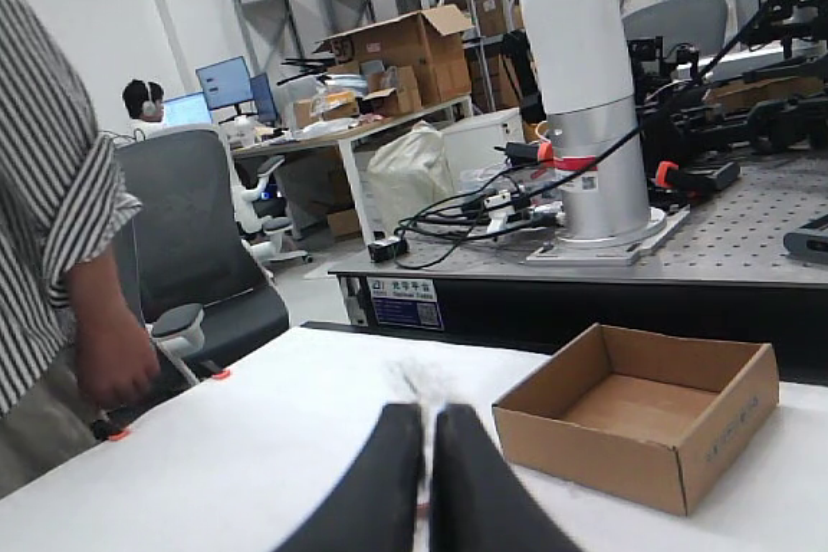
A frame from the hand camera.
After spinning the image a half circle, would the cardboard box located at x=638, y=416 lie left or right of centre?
left
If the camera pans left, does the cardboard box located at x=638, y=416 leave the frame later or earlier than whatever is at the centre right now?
earlier
